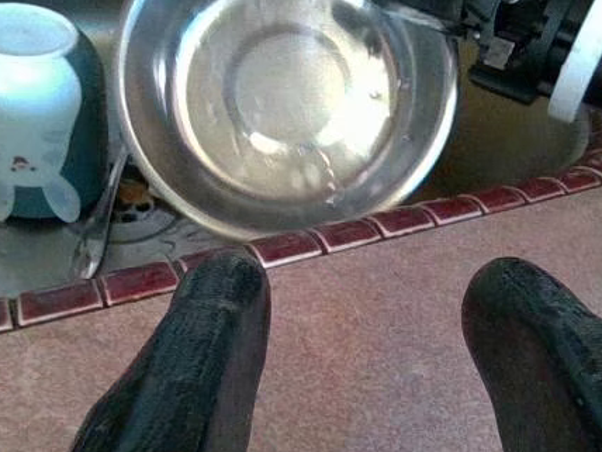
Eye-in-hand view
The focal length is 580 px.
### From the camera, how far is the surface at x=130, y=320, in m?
0.136

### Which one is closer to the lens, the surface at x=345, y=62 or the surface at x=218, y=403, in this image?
surface at x=218, y=403

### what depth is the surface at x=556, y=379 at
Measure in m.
0.068

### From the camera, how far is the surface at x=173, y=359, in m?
0.068

